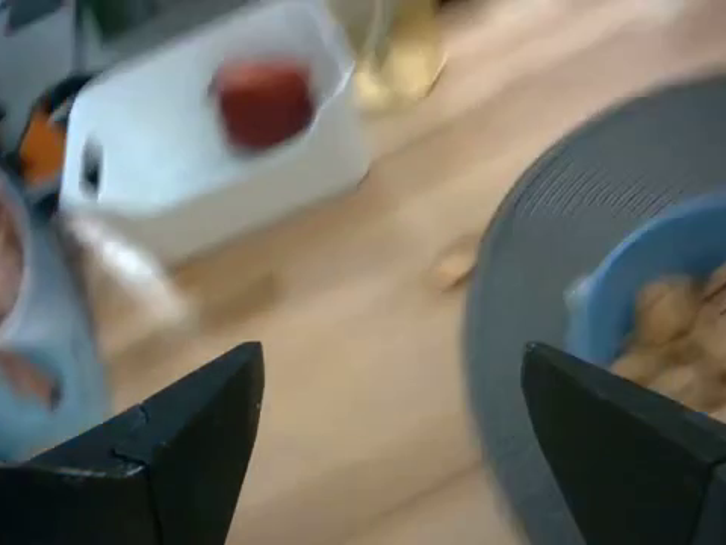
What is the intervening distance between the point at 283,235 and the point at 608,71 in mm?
253

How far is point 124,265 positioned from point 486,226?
26.8cm

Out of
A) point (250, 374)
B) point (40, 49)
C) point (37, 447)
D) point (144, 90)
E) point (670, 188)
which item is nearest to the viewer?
point (250, 374)

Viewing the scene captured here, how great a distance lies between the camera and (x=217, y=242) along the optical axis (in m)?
0.351

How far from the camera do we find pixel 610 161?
30.3cm

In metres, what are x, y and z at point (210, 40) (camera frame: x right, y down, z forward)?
(-0.115, -0.174, 0.365)

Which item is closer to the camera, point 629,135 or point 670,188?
point 670,188

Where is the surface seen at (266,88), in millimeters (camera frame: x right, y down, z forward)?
(-68, -130, 345)

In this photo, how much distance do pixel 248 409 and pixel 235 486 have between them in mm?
14

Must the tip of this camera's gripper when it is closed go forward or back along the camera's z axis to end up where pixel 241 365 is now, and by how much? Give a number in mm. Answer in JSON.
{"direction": "back", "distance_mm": 19}

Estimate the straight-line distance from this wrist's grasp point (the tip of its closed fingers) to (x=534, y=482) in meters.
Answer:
0.151

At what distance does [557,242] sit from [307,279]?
15.2 centimetres

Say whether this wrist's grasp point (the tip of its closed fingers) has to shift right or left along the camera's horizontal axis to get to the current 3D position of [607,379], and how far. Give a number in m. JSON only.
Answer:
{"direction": "right", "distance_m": 0.036}

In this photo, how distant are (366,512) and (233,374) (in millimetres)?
178

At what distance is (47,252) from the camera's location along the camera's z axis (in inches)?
13.43

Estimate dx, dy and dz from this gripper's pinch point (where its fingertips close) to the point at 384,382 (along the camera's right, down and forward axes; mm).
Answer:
(5, 39, 156)

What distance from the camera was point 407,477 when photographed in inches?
9.33

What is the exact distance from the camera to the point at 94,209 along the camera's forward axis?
11.72 inches

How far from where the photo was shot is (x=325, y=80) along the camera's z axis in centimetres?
37.7

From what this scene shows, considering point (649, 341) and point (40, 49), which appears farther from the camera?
point (40, 49)

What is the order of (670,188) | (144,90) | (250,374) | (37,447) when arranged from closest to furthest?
(250,374) → (37,447) → (670,188) → (144,90)

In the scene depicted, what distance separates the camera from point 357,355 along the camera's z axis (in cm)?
27.9

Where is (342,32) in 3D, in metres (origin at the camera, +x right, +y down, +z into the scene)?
(-0.015, -0.167, 0.341)

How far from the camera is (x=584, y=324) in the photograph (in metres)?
0.183

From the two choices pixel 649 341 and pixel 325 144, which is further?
pixel 325 144

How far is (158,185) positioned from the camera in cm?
40.3

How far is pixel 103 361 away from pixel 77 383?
37 mm
